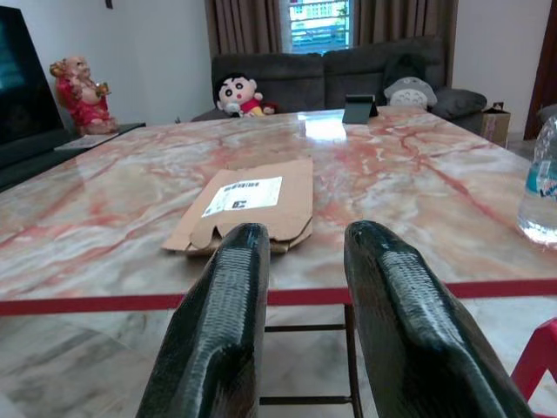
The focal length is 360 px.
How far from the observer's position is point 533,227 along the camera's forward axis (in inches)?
13.80

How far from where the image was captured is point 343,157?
0.655 metres

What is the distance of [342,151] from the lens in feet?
2.276

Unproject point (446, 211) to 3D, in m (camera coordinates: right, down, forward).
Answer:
(0.197, 0.005, 0.419)

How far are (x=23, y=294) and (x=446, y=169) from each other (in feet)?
1.868

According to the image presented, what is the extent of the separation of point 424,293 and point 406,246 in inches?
0.59

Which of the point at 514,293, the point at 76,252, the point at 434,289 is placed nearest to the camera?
the point at 434,289

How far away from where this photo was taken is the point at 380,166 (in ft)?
1.916

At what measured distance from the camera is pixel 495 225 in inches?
14.92

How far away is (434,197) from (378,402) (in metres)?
0.429

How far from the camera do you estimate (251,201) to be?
1.508ft

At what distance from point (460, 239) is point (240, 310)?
359mm

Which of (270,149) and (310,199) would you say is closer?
(310,199)

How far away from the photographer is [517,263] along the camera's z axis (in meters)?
0.317

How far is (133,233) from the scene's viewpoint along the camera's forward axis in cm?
44.1

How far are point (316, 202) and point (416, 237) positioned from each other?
0.147 metres

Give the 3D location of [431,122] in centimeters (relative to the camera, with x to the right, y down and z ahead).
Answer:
(37.1, -20.7, 86.5)

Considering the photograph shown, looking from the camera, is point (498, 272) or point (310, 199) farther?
point (310, 199)

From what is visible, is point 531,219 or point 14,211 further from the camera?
point 14,211

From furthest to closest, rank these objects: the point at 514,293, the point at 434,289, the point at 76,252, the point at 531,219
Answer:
the point at 76,252 > the point at 531,219 > the point at 514,293 > the point at 434,289

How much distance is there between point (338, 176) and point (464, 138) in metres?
0.330

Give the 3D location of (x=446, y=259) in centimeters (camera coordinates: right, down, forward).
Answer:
(15.6, 5.0, 33.0)

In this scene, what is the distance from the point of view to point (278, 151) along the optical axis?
2.430 feet
